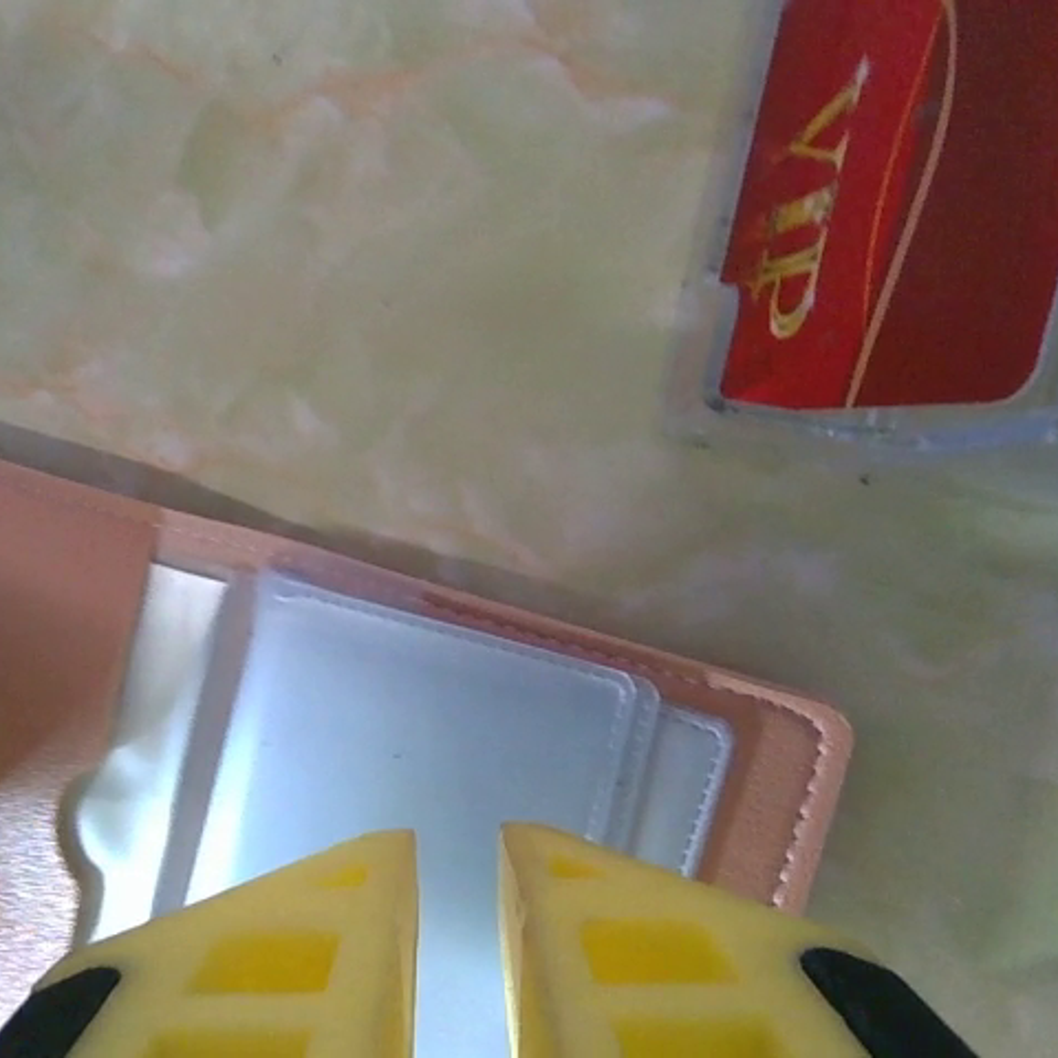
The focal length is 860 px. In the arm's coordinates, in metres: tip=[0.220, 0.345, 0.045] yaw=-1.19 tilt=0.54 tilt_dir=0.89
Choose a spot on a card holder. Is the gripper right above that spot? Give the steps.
Card holder: at (5, 583)
Spot straight below the gripper: (512, 796)
Gap right in the image: about -0.087 m
Gap up in the image: about 0.032 m
Image right, in the arm's axes = (cos(yaw), sin(yaw)) = (cos(-1.19), sin(-1.19)) = (0.372, -0.928)
Image up, in the arm's axes = (-sin(yaw), cos(yaw)) = (0.928, 0.372)
Move = gap right * image right + gap up * image up = -0.087 * (0.372, -0.928) + 0.032 * (0.928, 0.372) = (-0.003, 0.093) m
New position = tip + move = (0.220, 0.345) + (-0.003, 0.093) = (0.217, 0.438) m
Length of the move = sqrt((-0.003)^2 + 0.093^2) = 0.093 m
Lined up (within 0.02 m)? 0.093 >= 0.02, so no
